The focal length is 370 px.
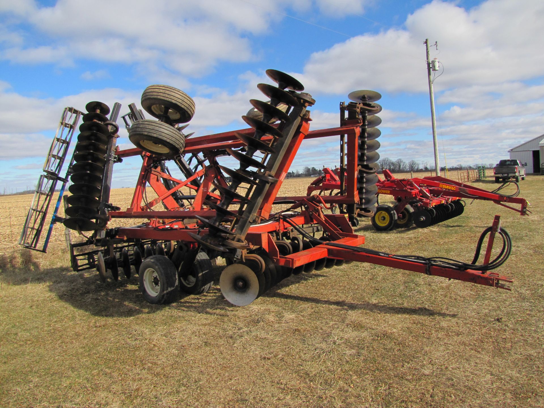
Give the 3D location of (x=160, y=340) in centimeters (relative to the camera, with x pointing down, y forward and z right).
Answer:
(142, 387, -116)

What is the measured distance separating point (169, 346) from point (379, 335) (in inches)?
81.6

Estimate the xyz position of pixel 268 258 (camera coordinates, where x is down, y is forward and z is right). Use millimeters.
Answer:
(674, 4617, -40)

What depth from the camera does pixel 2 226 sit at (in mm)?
15109

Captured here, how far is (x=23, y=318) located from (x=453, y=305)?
5.41 m

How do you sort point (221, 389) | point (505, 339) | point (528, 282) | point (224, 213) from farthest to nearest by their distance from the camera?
point (528, 282)
point (224, 213)
point (505, 339)
point (221, 389)

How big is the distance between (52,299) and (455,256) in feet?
22.7

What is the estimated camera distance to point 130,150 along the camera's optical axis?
6695 mm

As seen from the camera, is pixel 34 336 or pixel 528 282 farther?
pixel 528 282

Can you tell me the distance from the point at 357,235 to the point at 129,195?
38.0 meters

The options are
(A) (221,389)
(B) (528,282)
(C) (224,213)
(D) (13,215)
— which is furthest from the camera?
(D) (13,215)

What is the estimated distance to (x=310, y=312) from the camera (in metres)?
4.44

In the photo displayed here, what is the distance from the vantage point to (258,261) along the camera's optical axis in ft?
14.5

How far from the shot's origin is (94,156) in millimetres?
5625

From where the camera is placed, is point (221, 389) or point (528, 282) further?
point (528, 282)

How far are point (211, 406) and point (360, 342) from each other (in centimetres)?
152

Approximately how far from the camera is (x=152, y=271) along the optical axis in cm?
518

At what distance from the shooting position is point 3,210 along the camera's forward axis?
28.3 m

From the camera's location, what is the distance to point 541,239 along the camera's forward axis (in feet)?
25.4

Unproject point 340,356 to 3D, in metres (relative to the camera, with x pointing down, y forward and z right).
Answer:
(1.34, 3.28, 0.60)

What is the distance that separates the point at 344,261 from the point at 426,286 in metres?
1.43

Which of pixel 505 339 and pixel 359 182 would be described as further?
pixel 359 182

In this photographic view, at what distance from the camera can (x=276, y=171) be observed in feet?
13.9
